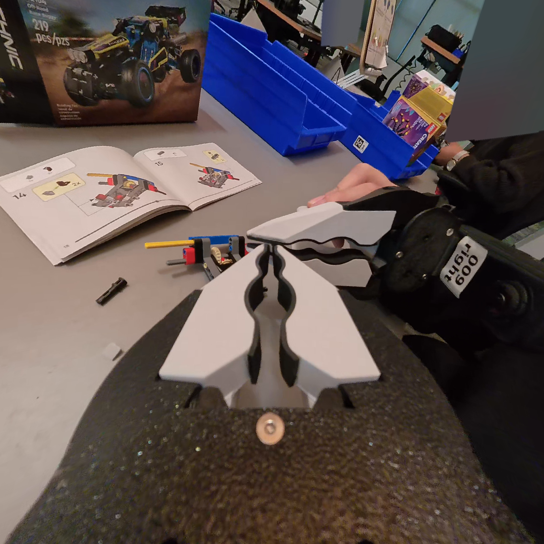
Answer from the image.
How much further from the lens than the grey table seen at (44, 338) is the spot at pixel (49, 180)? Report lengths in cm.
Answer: 5.4
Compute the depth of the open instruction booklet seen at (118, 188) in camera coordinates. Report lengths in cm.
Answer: 21.3
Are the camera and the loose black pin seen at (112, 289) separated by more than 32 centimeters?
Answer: no
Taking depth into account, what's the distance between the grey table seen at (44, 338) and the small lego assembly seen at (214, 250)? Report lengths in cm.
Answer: 13.3
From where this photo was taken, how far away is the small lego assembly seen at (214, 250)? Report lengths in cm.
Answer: 21.9
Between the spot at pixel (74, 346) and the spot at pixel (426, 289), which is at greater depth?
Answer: spot at pixel (426, 289)
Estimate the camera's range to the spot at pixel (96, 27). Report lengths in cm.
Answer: 22.2
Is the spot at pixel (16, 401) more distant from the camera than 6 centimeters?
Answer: yes
